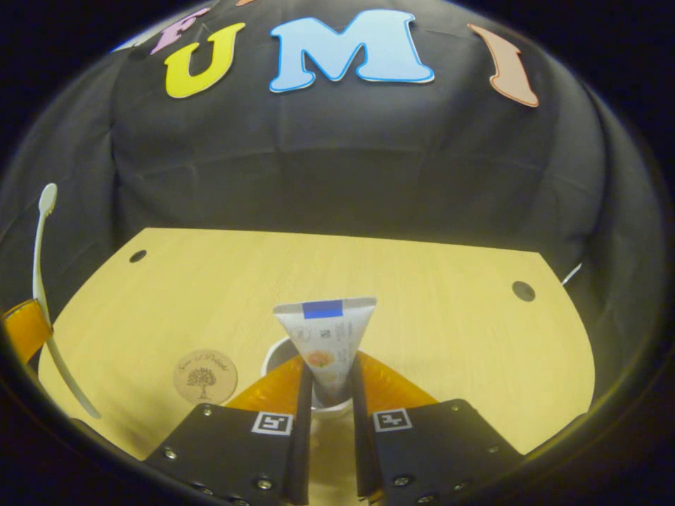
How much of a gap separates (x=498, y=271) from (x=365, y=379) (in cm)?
38.5

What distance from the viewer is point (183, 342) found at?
23.5 centimetres

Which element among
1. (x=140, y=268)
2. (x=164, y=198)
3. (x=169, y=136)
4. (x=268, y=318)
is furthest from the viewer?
(x=164, y=198)

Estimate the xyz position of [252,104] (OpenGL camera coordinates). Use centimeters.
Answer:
(-19.5, 40.3, -39.4)

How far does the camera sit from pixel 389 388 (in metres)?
0.094

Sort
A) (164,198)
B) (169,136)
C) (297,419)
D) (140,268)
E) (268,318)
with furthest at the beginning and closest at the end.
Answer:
(164,198)
(169,136)
(140,268)
(268,318)
(297,419)

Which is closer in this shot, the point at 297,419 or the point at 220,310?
the point at 297,419

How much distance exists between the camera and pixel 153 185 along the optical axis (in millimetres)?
533

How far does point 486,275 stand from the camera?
34.5cm

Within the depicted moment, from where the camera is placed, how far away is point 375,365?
0.396 ft

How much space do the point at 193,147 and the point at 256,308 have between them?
0.547 m

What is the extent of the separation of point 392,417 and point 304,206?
50.7 cm

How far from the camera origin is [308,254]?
405 millimetres

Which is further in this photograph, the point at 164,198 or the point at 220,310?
the point at 164,198

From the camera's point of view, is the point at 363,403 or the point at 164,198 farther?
the point at 164,198

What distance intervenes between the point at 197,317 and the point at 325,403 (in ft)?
0.822

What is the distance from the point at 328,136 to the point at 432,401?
19.61 inches

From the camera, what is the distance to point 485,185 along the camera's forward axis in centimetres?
39.9

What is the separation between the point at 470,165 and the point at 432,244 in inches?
8.52

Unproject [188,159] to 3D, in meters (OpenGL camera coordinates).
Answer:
(-0.426, 0.312, -0.495)

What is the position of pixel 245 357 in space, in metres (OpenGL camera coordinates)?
(-0.112, -0.144, -0.231)

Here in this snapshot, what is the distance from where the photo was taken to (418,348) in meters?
0.241

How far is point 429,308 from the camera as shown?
0.294 metres
